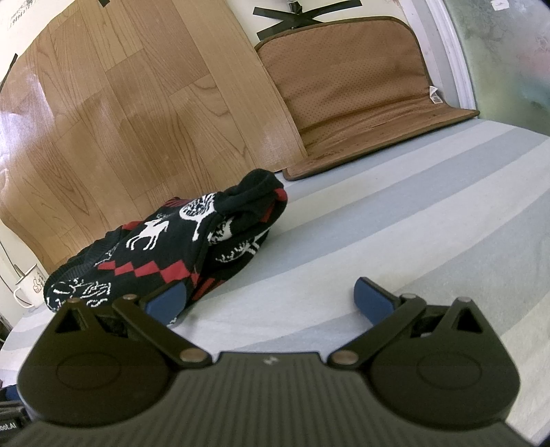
**Question:** How far does point (276, 270) lie from the point of view of this shot? Measure in inches.
**Answer:** Roughly 7 inches from the viewpoint.

**Question:** What's the camera depth reading for point (358, 311)? Measure in inches.
**Answer:** Close to 5 inches.

**Question:** Estimate the distance from the camera to point (422, 170). Measure in inches.
**Answer:** Looks like 8 inches.

